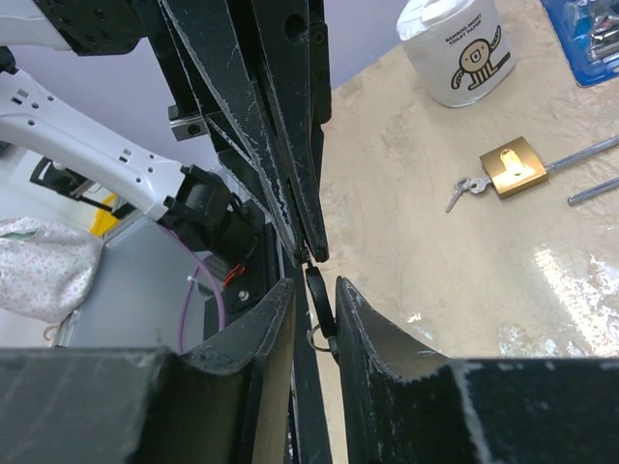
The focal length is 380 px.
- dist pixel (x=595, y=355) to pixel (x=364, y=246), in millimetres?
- 241 millimetres
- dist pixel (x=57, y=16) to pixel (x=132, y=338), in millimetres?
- 533 millimetres
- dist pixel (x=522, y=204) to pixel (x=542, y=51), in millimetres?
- 216 millimetres
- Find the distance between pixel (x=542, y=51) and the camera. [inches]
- 17.4 inches
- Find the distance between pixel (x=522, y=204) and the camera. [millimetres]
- 359 millimetres
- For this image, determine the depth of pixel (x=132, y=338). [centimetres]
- 62.9 centimetres
